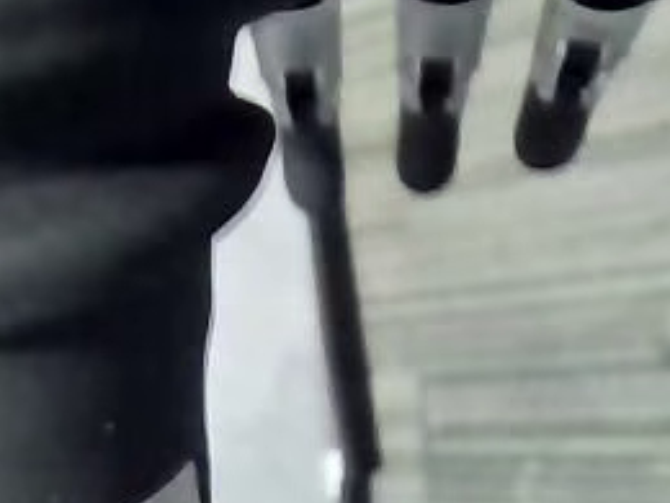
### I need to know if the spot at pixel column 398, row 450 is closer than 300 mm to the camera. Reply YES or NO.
NO

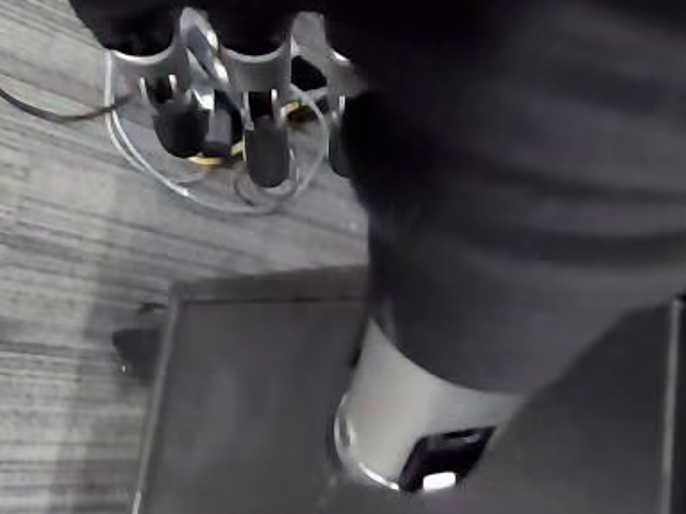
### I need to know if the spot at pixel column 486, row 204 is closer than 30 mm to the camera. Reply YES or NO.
NO

